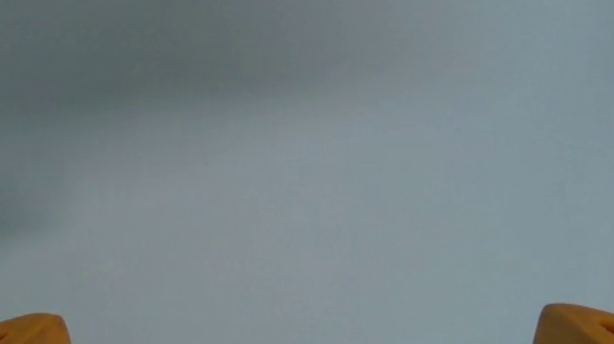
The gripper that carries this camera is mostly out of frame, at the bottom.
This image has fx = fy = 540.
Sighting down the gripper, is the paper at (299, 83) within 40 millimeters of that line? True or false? true
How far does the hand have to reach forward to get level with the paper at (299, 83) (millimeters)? Close to 61 millimeters.
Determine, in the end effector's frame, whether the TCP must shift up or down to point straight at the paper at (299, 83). It's up.
